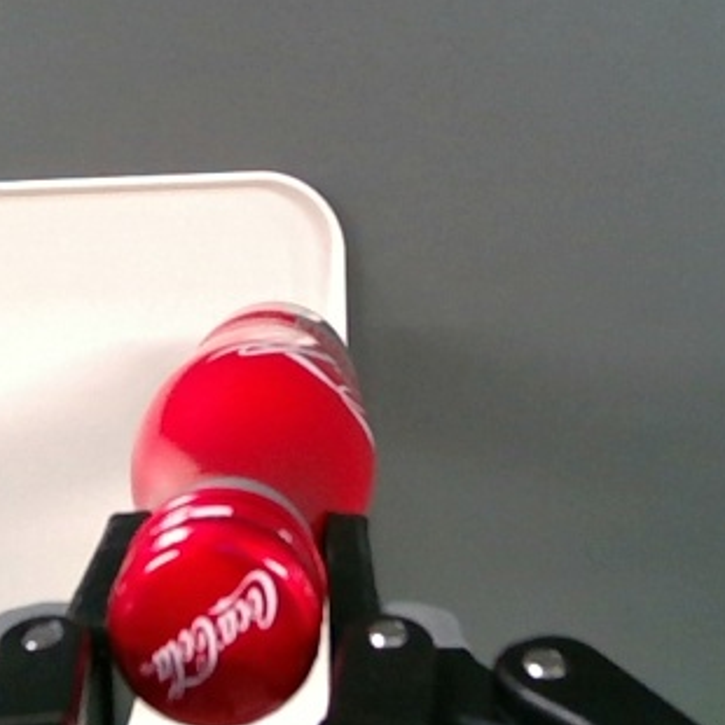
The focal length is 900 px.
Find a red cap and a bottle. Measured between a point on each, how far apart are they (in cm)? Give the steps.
Red cap: pixel (216, 602), depth ≈ 11.8 cm
Bottle: pixel (253, 450), depth ≈ 16.6 cm
Gap across the image ≈ 1.0 cm
Depth gap = 16.6 - 11.8 = 4.8 cm
Straight-line distance = √(gap across the image² + depth gap²) = √(1.0² + 4.8²) = 4.9 cm
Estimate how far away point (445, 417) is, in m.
0.415
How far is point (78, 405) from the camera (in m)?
0.402
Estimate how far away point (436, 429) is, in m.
0.416
